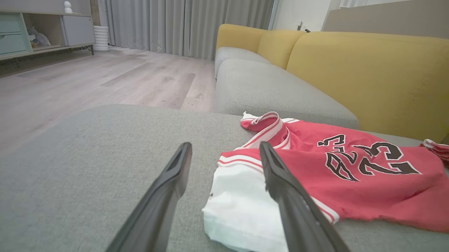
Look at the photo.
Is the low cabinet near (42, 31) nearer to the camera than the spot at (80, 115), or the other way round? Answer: The spot at (80, 115)
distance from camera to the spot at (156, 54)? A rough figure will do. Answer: 3.1 meters
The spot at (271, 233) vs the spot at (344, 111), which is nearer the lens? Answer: The spot at (271, 233)
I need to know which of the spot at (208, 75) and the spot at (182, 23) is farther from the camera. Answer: The spot at (182, 23)
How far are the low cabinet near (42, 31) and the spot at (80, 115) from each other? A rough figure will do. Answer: 2.5 meters
